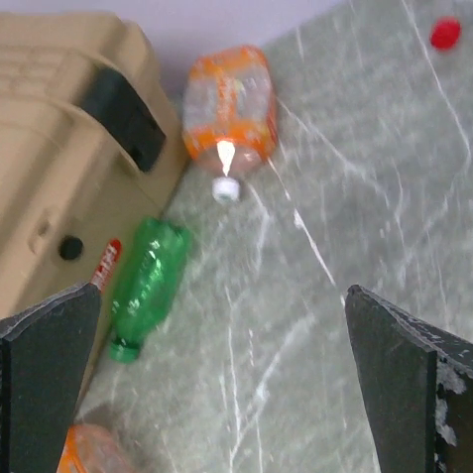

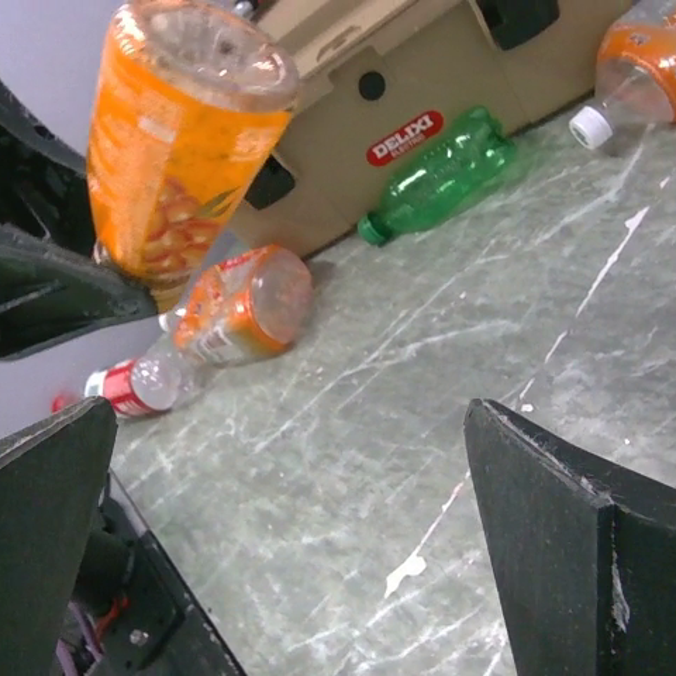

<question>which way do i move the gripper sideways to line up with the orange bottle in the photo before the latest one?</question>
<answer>Left.</answer>
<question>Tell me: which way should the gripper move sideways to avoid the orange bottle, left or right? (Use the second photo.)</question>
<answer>Right.</answer>
